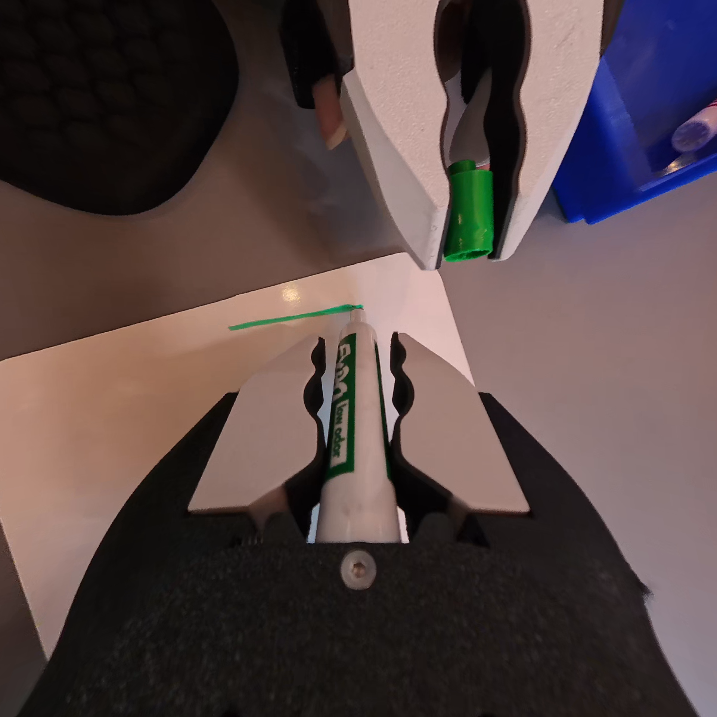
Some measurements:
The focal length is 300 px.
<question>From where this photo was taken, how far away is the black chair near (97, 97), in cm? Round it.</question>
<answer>13</answer>
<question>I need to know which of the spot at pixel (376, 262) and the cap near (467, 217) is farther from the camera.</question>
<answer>spot at pixel (376, 262)</answer>
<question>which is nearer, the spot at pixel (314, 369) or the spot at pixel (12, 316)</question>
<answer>spot at pixel (314, 369)</answer>
